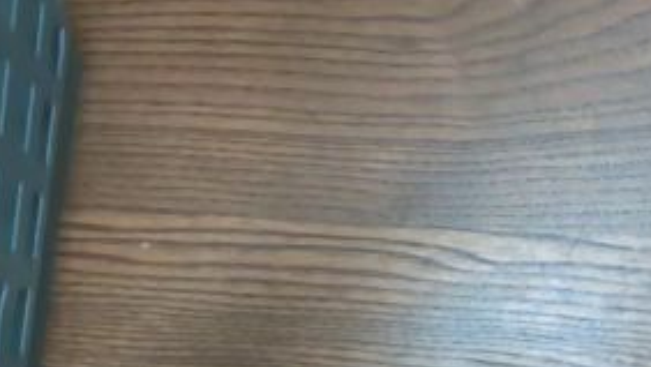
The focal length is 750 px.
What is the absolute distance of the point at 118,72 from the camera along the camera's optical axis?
1.189 ft

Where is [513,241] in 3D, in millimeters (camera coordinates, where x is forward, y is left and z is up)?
(327, -84, -26)

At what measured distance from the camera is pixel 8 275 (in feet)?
0.915

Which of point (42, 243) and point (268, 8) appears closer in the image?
point (42, 243)

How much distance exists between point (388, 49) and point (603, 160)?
110mm

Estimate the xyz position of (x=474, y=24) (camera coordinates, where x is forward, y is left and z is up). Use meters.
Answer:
(0.351, -0.069, 0.073)

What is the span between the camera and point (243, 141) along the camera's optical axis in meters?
0.349

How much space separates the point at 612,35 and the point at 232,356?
0.226 metres

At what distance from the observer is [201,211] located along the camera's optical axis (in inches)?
13.53

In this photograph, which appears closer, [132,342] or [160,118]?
[132,342]

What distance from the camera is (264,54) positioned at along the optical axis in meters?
0.358

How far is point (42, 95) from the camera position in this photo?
306 mm

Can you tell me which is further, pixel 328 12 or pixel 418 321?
pixel 328 12

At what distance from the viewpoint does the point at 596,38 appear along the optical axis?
34.4cm

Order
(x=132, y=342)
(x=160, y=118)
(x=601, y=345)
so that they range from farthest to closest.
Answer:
1. (x=160, y=118)
2. (x=132, y=342)
3. (x=601, y=345)

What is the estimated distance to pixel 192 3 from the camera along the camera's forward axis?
1.203 ft

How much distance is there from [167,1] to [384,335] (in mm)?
186

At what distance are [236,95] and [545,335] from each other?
176 millimetres

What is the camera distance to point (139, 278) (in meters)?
0.340

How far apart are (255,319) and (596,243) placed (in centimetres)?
15.5

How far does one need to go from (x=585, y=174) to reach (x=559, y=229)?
0.028 meters

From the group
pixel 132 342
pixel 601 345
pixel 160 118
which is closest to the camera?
pixel 601 345

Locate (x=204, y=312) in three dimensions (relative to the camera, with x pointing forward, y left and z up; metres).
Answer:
(0.334, 0.053, -0.058)
